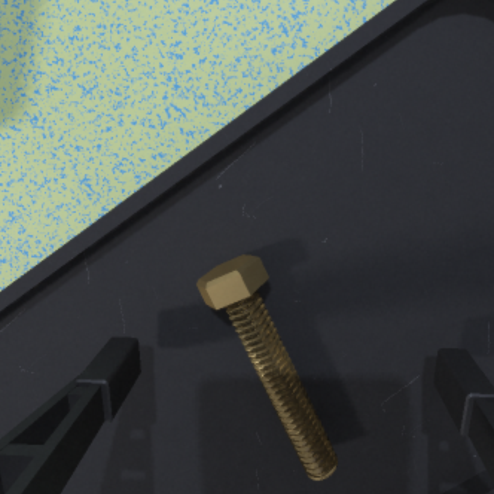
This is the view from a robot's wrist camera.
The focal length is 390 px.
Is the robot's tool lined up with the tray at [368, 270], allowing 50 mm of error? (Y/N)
Y

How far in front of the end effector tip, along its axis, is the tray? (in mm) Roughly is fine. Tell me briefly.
Approx. 14 mm.

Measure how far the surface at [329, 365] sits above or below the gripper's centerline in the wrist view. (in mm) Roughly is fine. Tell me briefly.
Estimate: 9 mm down.

